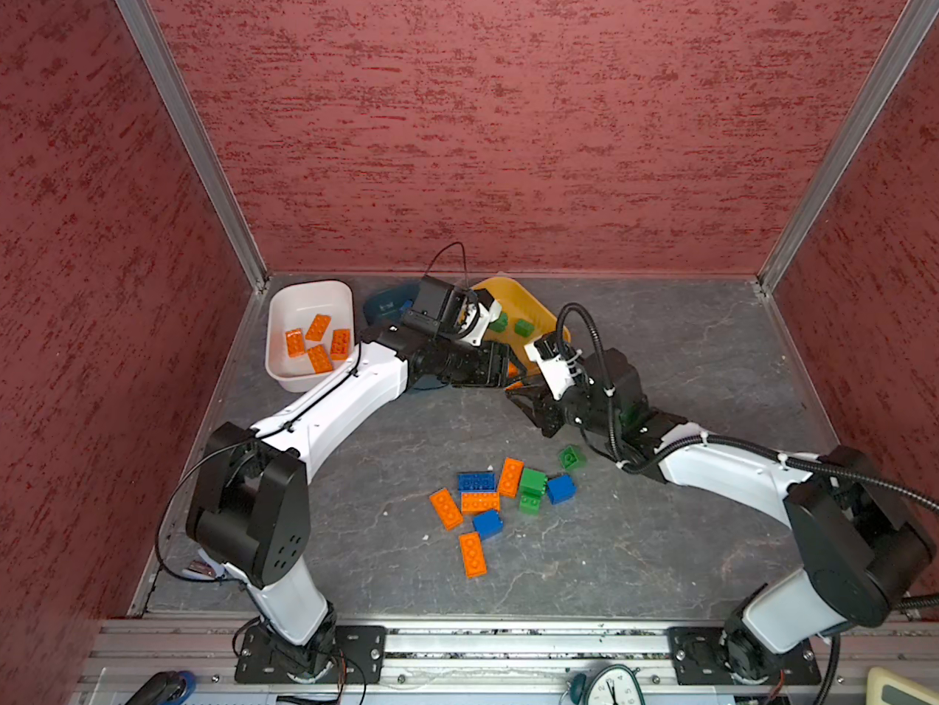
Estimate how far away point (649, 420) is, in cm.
69.6
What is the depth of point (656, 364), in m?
1.09
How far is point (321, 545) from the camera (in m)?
0.86
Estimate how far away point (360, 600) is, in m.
0.81
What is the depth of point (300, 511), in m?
0.48
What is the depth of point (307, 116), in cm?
96.6
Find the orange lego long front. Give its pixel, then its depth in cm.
(471, 551), 84.7 cm
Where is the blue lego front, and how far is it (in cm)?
(490, 523), 87.8 cm
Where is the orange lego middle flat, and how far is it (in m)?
(472, 502), 0.885 m
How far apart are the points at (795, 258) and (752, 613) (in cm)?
81.7
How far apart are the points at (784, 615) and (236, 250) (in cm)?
117.4
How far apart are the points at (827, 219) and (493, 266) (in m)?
0.70
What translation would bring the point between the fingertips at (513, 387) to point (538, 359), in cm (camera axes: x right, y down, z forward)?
3.2, -5.1, -9.5
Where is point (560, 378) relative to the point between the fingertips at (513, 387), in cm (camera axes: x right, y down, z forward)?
6.4, -2.3, -9.1
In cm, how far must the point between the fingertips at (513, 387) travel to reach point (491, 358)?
12.3
